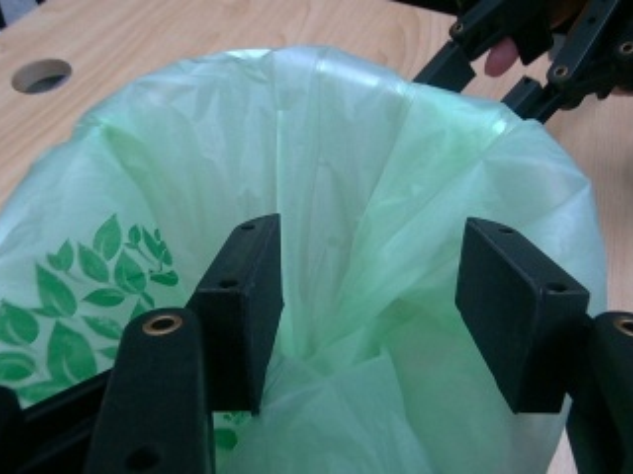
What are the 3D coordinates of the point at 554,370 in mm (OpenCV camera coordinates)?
(42, 24, 74)

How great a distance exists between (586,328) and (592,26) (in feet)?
0.47

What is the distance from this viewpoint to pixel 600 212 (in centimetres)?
29.9

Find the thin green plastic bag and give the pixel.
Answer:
(349, 178)

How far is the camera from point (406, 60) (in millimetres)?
395

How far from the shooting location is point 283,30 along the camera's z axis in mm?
420

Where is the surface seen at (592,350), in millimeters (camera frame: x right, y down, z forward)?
(43, 18, 66)

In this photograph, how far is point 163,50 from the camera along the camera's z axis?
402 millimetres

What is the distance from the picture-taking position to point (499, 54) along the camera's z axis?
21.4 centimetres

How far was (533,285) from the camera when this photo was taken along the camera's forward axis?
7.2 centimetres

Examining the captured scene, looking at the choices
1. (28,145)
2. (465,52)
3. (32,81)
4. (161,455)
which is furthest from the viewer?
(32,81)

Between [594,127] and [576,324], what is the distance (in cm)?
34.8

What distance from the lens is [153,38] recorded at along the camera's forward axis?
0.41m

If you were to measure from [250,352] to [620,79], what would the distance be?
17.2 centimetres

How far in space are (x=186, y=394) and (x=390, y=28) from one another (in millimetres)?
442

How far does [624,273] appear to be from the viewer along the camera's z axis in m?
0.27

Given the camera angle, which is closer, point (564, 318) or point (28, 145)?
point (564, 318)

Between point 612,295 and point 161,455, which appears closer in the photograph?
point 161,455
